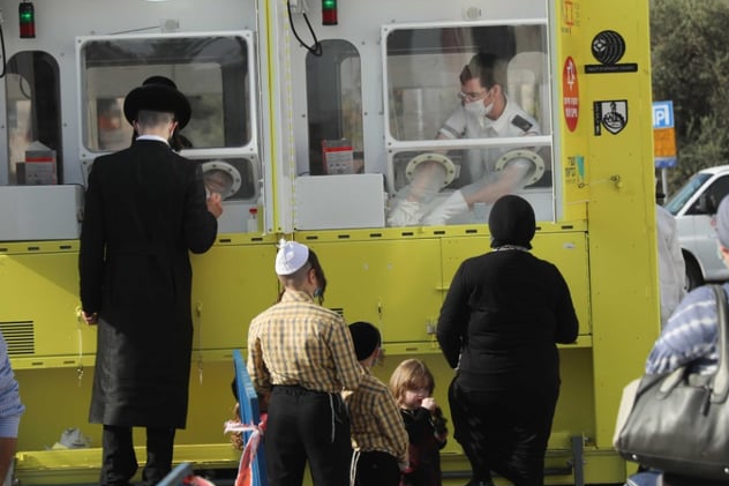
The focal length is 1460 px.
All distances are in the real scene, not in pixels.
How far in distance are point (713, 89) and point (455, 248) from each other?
150 ft

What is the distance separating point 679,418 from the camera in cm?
437

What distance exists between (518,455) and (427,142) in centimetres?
179

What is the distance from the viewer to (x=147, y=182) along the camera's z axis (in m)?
7.48

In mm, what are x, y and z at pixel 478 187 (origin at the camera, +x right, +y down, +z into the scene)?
(631, -308, 8063)

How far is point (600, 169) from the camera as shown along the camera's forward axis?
7.81 m

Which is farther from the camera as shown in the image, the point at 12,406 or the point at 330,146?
the point at 330,146

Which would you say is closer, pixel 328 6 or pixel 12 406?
pixel 12 406

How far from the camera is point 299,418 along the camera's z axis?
274 inches

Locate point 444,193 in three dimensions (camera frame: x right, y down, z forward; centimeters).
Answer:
(45, -28, 807)

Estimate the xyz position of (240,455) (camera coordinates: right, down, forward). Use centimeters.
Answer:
(-65, 112, 775)

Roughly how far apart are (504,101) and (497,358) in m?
1.53

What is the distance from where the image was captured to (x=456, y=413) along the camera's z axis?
7.64m

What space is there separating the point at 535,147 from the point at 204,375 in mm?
2212

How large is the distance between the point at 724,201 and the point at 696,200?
1922 centimetres

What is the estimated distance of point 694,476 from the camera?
14.4 ft

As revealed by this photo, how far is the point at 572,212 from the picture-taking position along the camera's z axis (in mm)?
7796

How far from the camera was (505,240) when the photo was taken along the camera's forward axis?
24.3 feet

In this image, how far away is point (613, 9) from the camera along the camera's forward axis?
783 centimetres

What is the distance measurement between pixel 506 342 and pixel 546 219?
96cm
